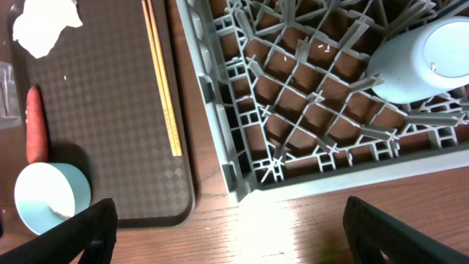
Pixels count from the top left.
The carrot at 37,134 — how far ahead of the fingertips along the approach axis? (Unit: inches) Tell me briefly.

Approximately 11.1 inches.

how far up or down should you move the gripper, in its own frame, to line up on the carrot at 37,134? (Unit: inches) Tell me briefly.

Shift 3.9 inches down.

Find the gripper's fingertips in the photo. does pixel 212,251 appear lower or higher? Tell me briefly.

In the photo, pixel 212,251 appears lower than the gripper's fingertips.

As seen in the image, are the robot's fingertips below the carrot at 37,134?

Yes.

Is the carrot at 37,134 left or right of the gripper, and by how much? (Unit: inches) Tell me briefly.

It comes to 13.0 inches left.

